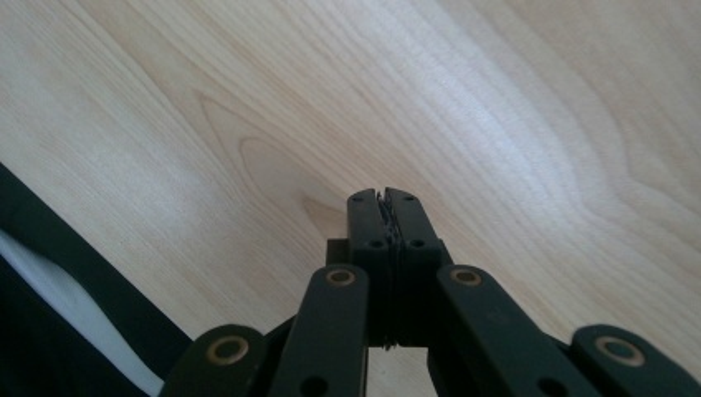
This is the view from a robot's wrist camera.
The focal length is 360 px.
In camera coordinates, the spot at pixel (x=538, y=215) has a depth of 6.9 inches.
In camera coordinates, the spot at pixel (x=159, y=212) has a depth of 7.3 inches.
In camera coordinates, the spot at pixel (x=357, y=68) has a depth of 6.7 inches.
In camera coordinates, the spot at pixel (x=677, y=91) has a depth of 6.4 inches.
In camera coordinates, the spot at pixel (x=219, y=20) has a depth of 6.7 inches.
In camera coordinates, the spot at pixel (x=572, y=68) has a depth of 6.5 inches.
